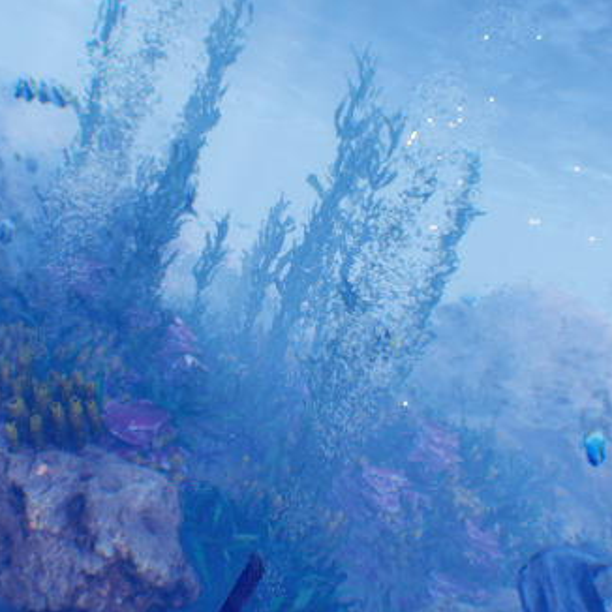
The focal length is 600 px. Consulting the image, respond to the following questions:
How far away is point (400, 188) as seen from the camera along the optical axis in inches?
2885

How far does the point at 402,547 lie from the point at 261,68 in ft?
111

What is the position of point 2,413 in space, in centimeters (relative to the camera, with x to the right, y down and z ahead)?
(-337, 118, 665)

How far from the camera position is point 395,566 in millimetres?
10534

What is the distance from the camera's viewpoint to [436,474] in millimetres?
11599

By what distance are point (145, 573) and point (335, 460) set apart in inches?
237

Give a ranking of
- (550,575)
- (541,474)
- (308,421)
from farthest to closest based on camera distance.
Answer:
(541,474), (308,421), (550,575)

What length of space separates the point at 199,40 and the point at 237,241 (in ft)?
47.2

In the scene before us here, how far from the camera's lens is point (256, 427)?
1156 cm

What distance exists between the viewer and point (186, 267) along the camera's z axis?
21.3 meters

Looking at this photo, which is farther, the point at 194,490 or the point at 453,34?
the point at 453,34

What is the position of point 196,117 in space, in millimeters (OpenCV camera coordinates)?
(-2651, -4561, 14063)

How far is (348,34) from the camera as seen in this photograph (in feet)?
84.0

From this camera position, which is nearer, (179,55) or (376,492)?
(376,492)

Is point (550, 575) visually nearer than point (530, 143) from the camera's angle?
Yes

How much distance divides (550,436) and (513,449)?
6.21 feet

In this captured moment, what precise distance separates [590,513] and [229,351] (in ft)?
29.0

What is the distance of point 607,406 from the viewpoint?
15046 millimetres

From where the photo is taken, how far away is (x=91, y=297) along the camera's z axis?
11.0m

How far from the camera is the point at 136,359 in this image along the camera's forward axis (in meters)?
10.4

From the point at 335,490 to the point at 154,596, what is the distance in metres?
5.28

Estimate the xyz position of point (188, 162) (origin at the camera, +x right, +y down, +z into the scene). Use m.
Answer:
(-2.28, -2.81, 11.40)

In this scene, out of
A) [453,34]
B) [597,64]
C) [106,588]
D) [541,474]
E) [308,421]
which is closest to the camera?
[106,588]
